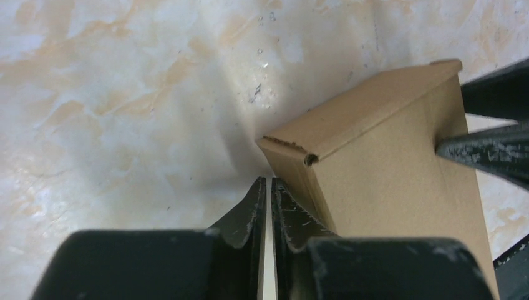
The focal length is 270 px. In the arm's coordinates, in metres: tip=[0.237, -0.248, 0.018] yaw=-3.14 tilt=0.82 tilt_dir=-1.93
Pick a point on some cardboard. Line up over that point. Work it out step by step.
Cardboard: at (351, 156)
Going straight down, the gripper lands at: (265, 182)
Gap right in the image ≈ 0.020 m
Gap up in the image ≈ 0.021 m
Image right, in the arm's axes = (cos(yaw), sin(yaw)) = (cos(-3.14), sin(-3.14)) = (-1.000, -0.002)
Image up, in the arm's axes = (-sin(yaw), cos(yaw)) = (0.002, -1.000)
Move = gap right * image right + gap up * image up = 0.020 * (-1.000, -0.002) + 0.021 * (0.002, -1.000) = (-0.020, -0.021) m
Goal = tip + move = (0.237, -0.248) + (-0.020, -0.021) = (0.217, -0.269) m
Length of the move = sqrt((-0.020)^2 + (-0.021)^2) = 0.029 m
Lined up to begin with (within 0.02 m)? 0.029 >= 0.02, so no
